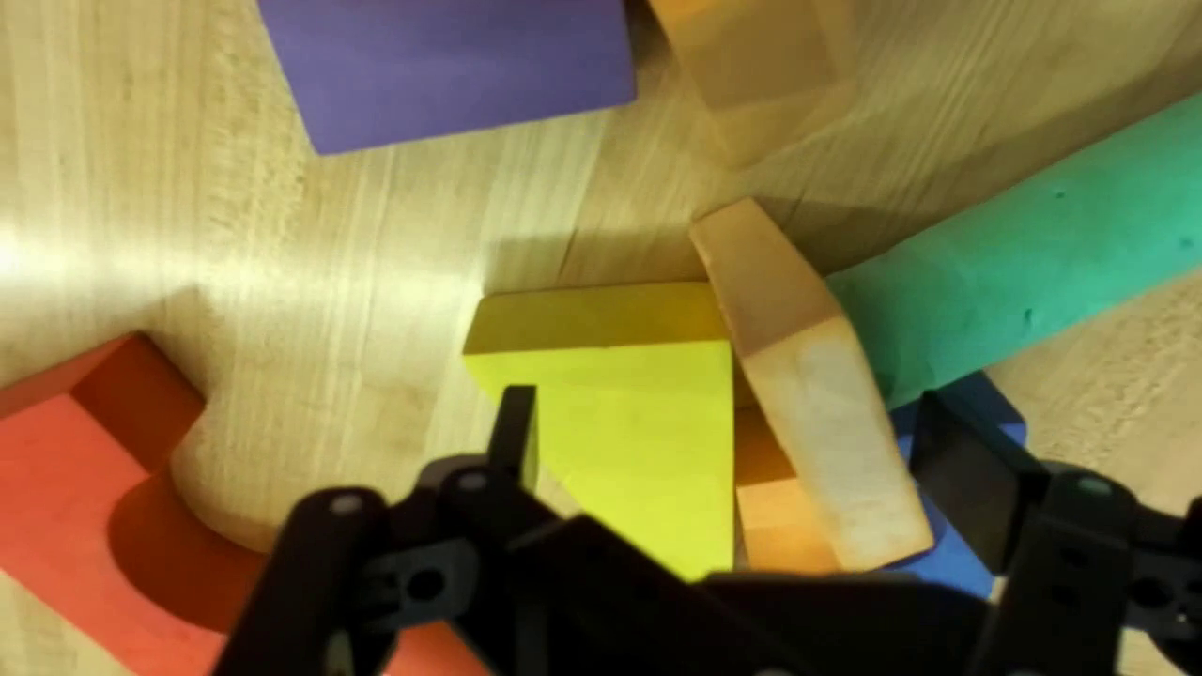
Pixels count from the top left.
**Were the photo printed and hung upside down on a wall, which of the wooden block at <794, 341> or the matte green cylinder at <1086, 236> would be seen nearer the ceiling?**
the wooden block

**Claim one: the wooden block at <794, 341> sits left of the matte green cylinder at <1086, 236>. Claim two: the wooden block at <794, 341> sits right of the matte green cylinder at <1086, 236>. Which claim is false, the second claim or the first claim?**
the second claim

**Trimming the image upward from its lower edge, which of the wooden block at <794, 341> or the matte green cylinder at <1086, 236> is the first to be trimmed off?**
the wooden block

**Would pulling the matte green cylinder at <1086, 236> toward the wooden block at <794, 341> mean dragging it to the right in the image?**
no

